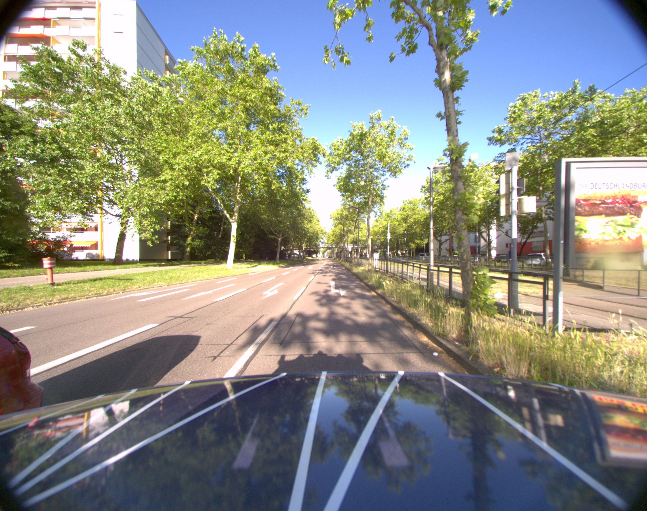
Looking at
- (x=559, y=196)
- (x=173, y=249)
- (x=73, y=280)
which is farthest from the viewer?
(x=173, y=249)

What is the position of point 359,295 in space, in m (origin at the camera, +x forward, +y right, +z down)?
(9.42, 1.44, 1.53)

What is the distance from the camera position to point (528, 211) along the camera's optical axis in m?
5.34

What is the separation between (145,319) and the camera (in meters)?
6.61

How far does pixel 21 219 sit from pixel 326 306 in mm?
20763

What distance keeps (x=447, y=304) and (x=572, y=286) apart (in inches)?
141

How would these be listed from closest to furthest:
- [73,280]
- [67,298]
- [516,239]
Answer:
[516,239], [67,298], [73,280]

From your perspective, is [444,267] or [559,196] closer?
[559,196]

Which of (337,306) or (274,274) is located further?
(274,274)

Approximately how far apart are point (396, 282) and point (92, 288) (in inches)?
541

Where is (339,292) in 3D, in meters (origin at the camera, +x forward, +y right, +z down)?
(10.22, 0.68, 1.55)

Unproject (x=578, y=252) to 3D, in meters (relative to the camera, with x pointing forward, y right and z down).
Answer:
(3.12, 3.49, -0.08)

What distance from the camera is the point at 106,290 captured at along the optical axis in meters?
10.6

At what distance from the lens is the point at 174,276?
51.2 ft

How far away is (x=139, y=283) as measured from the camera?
40.9 feet

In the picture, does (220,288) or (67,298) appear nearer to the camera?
(67,298)

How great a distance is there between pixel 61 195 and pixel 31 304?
10.3m

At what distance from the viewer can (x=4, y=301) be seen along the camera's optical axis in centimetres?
784

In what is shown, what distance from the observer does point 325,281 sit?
14.6m

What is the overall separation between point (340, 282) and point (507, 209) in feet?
30.3

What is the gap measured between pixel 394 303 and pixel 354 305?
4.17 ft

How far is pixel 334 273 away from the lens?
2033 centimetres

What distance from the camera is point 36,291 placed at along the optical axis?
30.5 feet
